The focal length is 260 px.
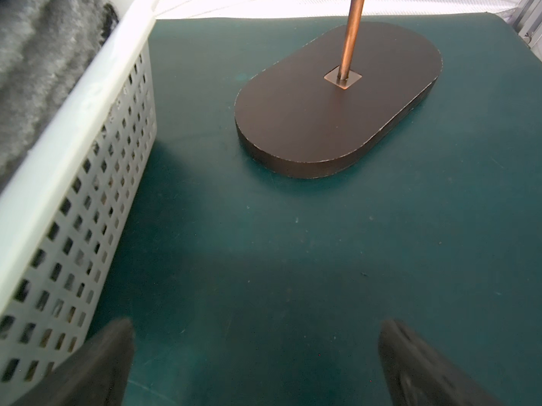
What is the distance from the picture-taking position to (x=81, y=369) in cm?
6.6

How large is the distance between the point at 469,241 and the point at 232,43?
31.3 centimetres

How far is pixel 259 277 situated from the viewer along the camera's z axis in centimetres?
16.9

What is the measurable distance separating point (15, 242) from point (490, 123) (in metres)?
0.335

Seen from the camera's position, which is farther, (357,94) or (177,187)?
(357,94)

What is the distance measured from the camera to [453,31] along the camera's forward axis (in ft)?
1.132

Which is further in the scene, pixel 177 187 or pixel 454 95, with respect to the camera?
pixel 454 95

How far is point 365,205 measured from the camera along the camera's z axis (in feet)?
0.660

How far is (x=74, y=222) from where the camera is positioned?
109 mm

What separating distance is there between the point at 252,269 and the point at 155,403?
84 mm

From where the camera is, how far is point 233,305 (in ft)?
0.522

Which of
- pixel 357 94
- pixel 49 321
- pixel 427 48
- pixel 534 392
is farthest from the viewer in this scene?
pixel 427 48

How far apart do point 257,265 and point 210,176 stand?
80 mm

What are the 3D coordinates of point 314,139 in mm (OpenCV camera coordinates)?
(33, -47, 208)

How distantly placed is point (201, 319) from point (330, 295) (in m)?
0.080

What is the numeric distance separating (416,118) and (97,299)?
29.2cm

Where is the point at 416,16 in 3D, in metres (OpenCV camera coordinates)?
(0.193, -0.233, 0.358)

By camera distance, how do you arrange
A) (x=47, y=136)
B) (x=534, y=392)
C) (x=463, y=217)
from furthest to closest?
1. (x=463, y=217)
2. (x=534, y=392)
3. (x=47, y=136)

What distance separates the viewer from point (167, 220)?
0.186 m

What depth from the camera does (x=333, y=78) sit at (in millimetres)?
250

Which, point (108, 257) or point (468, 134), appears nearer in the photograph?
point (108, 257)

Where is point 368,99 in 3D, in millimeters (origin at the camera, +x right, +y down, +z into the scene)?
(85, -86, 236)

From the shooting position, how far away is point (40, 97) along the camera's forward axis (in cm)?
9.3
